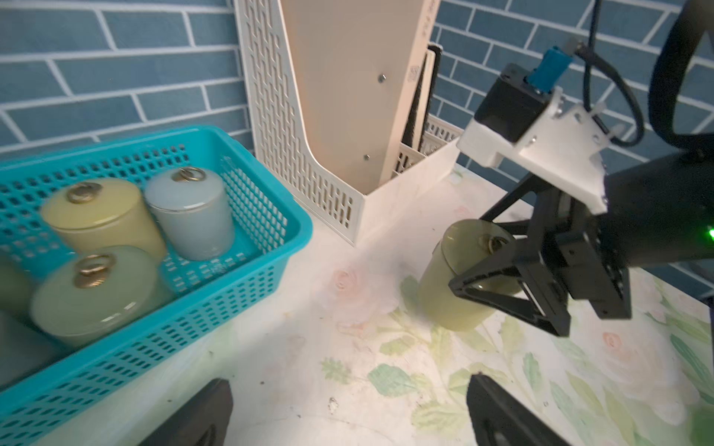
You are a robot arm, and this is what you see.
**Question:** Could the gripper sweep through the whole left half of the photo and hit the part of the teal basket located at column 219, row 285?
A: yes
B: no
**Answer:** A: yes

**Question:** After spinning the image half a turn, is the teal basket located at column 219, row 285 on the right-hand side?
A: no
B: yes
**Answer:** B: yes

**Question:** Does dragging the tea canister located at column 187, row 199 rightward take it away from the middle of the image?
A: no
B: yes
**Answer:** A: no

